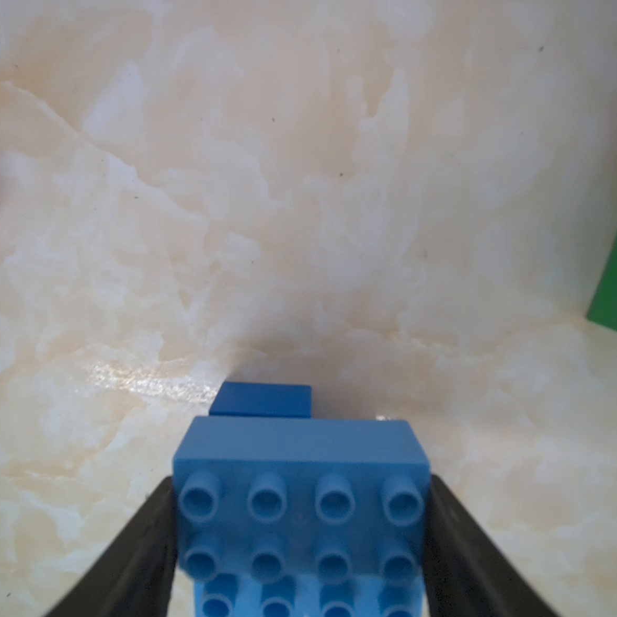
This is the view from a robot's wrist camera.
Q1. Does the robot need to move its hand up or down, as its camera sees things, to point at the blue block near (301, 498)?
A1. up

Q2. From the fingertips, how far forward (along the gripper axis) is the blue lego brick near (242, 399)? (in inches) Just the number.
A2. 1

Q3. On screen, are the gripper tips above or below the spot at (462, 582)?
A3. above

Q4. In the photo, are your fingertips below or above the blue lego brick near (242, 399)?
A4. below

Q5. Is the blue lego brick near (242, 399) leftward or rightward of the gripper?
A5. left

